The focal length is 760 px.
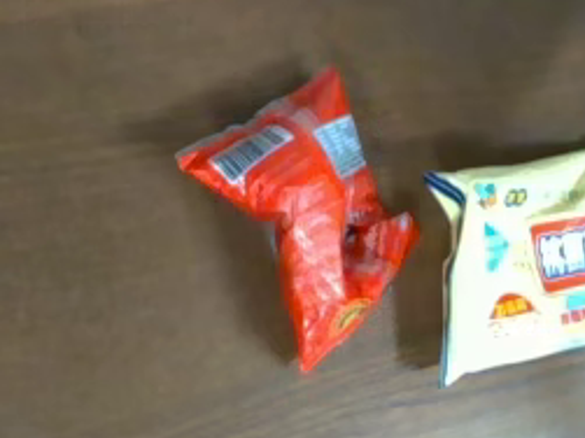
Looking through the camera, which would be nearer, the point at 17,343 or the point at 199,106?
the point at 17,343

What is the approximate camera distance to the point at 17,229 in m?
0.421

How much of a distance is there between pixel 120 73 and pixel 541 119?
0.917ft

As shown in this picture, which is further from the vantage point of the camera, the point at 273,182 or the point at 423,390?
the point at 423,390

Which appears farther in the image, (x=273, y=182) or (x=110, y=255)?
(x=110, y=255)

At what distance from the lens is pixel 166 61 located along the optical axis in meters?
0.448

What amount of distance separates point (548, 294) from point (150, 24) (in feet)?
0.940

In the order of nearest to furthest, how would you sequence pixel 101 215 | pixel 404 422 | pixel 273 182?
pixel 273 182, pixel 101 215, pixel 404 422

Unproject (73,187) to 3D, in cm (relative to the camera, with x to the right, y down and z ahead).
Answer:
(-12.4, -1.8, 43.0)

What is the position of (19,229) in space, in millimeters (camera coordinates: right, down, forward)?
(-150, 5, 422)

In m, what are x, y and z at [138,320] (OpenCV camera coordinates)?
(-0.086, 0.056, 0.434)

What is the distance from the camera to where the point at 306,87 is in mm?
441

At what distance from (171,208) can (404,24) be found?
193 millimetres

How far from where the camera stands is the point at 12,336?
41.7cm

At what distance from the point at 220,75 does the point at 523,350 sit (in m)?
0.245

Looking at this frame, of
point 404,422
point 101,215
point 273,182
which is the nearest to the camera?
point 273,182

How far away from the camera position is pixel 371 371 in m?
0.464

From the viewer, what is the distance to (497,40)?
503 mm

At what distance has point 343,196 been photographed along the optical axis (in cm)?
42.2

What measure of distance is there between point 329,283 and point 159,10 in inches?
7.57

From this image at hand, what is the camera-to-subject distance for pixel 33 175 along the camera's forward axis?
425 millimetres

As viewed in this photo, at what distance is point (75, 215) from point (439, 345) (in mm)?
233

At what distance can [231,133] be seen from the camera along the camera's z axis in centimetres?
41.8
